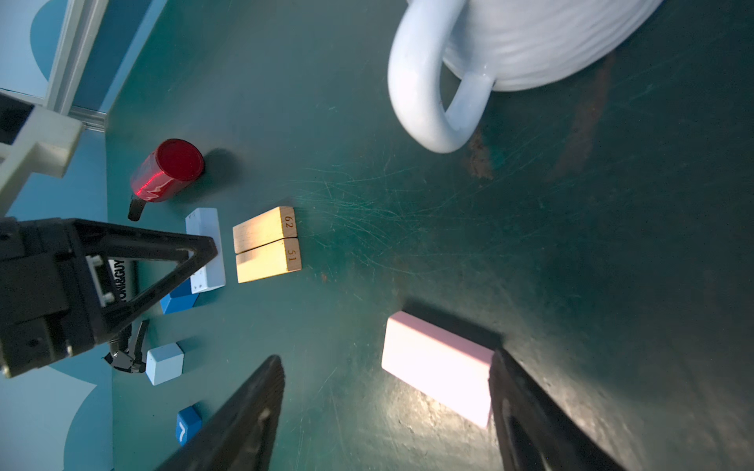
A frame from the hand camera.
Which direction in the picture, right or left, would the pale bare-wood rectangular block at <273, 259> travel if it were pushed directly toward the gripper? right
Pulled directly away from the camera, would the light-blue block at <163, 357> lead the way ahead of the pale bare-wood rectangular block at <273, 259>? yes
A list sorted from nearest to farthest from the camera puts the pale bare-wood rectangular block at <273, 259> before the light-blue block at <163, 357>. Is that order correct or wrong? correct
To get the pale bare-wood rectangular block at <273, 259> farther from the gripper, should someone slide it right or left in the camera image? left
